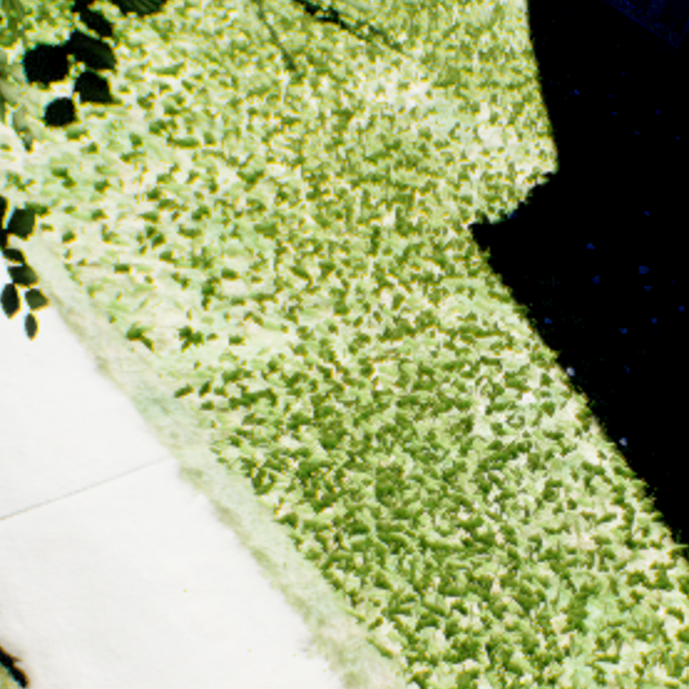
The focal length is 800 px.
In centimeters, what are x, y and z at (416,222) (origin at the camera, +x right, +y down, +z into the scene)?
(71, -106, 744)

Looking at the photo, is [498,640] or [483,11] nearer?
[498,640]

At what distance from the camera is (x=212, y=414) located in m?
5.21

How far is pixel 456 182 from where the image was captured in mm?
7963

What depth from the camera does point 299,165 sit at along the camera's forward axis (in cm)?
780

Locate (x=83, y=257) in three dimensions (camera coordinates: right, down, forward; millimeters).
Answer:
(-1734, -543, 6178)

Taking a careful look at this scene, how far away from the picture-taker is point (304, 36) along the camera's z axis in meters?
9.77

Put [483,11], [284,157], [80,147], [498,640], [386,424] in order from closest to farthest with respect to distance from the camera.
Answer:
[498,640], [386,424], [80,147], [284,157], [483,11]

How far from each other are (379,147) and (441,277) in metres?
2.05

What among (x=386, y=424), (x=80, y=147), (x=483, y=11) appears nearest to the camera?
(x=386, y=424)

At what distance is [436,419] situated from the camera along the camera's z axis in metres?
5.53

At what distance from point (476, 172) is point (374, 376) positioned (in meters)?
3.36

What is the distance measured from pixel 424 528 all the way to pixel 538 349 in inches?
87.4

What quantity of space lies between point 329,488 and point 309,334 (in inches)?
55.3

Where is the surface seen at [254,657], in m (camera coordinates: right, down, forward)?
(-0.42, 1.53, 3.83)

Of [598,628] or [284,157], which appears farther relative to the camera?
[284,157]

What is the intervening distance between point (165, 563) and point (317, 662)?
933 mm

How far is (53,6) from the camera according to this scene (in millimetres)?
9140

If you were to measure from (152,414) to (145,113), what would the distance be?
3911mm

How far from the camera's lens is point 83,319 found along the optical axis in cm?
550

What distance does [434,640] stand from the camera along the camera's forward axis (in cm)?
414

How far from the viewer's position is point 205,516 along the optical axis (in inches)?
176

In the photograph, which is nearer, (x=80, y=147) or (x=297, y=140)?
(x=80, y=147)
